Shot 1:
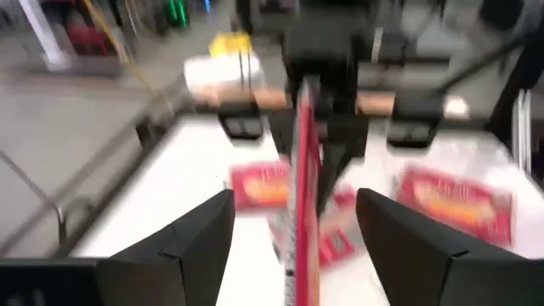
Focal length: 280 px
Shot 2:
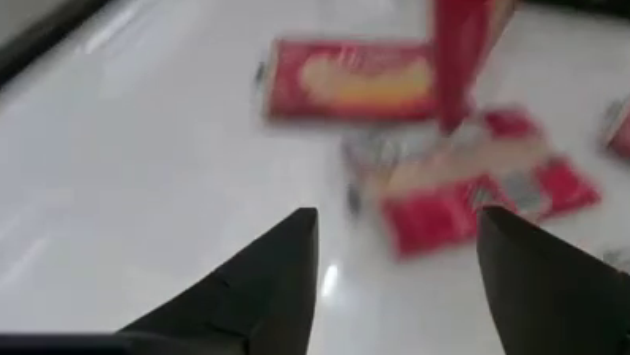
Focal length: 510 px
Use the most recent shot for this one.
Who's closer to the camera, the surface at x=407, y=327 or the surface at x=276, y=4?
the surface at x=407, y=327
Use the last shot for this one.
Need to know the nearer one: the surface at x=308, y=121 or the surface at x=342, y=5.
the surface at x=308, y=121
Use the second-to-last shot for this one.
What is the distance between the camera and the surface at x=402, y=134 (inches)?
9.2 inches
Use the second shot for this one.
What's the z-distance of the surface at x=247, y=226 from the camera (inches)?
12.9 inches
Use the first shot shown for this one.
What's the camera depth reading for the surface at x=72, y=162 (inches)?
75.9 inches
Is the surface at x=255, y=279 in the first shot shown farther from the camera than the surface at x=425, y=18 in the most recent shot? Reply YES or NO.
NO
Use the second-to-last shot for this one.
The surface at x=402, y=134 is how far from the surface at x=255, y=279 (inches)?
9.9 inches
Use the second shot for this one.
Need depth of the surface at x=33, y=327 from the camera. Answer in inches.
11.0 inches
